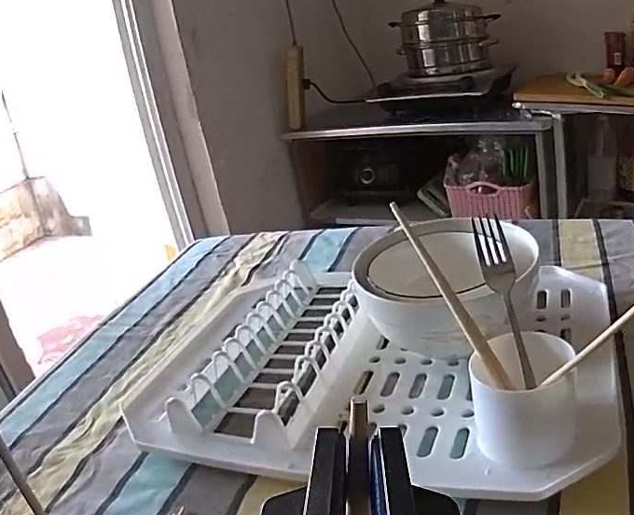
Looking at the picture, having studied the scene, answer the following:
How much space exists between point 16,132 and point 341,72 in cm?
239.6

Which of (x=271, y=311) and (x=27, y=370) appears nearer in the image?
(x=271, y=311)

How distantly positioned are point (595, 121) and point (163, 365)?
133.4 centimetres

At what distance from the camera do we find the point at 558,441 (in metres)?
0.31

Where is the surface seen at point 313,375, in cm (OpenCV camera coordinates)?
(-0.3, 9.9, 47.7)

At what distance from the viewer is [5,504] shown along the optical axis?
39.4 centimetres

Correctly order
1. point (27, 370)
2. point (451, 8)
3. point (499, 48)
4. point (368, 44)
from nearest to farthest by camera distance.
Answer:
point (27, 370) < point (451, 8) < point (499, 48) < point (368, 44)

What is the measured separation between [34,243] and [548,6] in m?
3.46

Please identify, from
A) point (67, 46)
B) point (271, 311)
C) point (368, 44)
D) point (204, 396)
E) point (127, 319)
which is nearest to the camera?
point (204, 396)

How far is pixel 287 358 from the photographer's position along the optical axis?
505 millimetres

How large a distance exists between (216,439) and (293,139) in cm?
126.8

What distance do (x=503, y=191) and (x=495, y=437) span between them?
1.08m

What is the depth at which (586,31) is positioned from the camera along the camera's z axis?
1.43 metres

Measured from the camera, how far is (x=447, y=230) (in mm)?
508

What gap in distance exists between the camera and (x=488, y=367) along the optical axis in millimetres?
341

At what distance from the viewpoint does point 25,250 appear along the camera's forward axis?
3576 mm

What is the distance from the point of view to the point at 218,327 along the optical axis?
0.58 meters

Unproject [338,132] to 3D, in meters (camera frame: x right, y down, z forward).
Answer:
(0.055, -0.324, 1.473)

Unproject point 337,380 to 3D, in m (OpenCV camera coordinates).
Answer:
(0.016, 0.099, 0.460)

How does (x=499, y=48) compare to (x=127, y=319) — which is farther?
(x=499, y=48)

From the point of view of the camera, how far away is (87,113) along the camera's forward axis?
2783mm

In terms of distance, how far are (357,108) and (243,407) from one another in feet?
4.39

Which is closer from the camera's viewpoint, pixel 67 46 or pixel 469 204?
pixel 469 204
